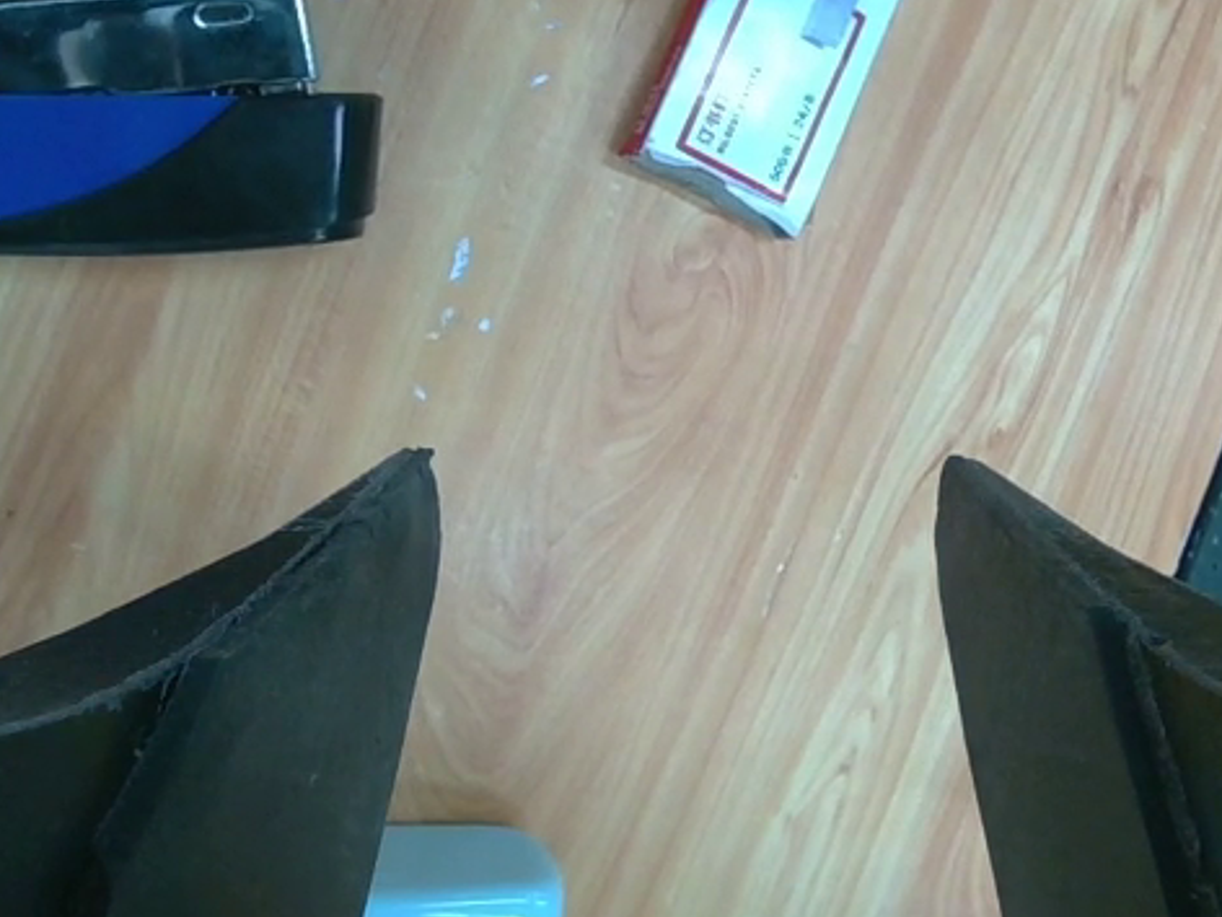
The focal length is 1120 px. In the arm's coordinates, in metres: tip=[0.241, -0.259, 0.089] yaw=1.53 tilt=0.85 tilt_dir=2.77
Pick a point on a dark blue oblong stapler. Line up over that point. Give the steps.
Dark blue oblong stapler: pixel (107, 120)
Spot straight below the gripper: (541, 396)
Offset right in the image ≈ -0.074 m
Offset up in the image ≈ 0.049 m
Image right, in the arm's axes = (cos(yaw), sin(yaw)) = (cos(1.53), sin(1.53)) = (0.041, 0.999)
Image up, in the arm's axes = (-sin(yaw), cos(yaw)) = (-0.999, 0.041)
Move = offset right × image right + offset up × image up = -0.074 × (0.041, 0.999) + 0.049 × (-0.999, 0.041) = (-0.052, -0.072) m
Goal = tip + move = (0.241, -0.259) + (-0.052, -0.072) = (0.189, -0.331) m
Distance to move = √((-0.052)² + (-0.072)²) = 0.089 m
Lined up to begin with (within 0.02 m)? 0.089 ≥ 0.02, so no
